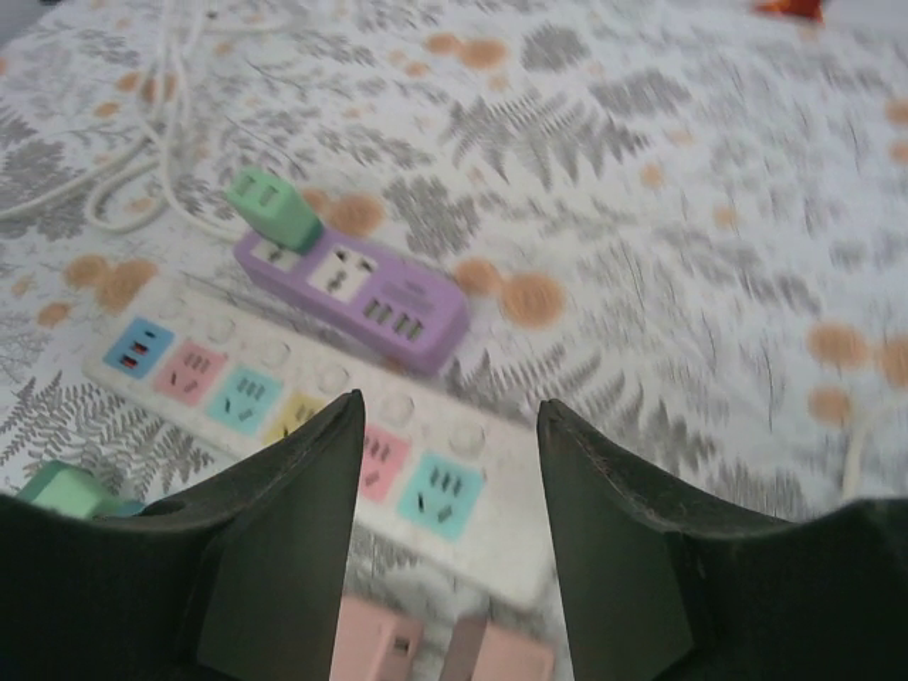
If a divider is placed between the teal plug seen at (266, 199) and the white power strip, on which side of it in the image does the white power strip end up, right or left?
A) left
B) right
B)
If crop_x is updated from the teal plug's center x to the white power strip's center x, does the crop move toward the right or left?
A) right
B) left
A)
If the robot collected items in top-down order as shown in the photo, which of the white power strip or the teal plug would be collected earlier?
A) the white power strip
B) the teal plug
B)
